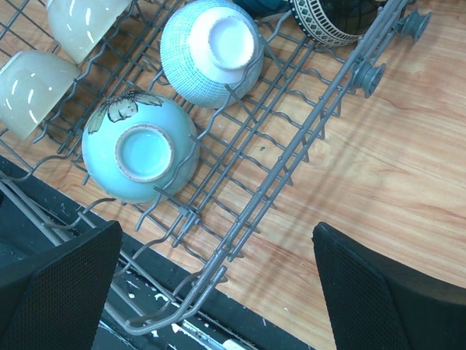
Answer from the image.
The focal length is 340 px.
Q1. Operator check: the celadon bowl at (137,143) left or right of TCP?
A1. left

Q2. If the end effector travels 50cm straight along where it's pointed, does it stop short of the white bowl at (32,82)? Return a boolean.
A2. false

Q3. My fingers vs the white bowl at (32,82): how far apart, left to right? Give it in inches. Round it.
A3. 8in left

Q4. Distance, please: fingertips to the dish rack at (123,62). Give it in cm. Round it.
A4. about 38cm

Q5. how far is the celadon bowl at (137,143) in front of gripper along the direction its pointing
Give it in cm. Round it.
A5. about 14cm

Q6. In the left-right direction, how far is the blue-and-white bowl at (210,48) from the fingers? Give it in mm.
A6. 12mm left

